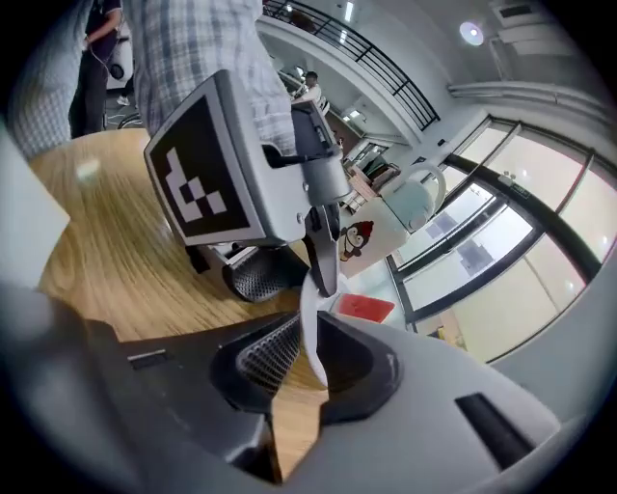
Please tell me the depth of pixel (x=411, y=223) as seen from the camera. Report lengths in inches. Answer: approx. 6.0 inches
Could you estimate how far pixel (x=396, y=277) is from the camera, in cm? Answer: approx. 227.3 centimeters
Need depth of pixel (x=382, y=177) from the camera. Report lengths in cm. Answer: approx. 288.3 centimeters
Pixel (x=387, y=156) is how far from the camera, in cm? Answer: approx. 393.9 centimeters
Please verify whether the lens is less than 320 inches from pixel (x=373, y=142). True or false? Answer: true
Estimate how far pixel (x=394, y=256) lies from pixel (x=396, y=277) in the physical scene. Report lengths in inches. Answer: approx. 18.4 inches
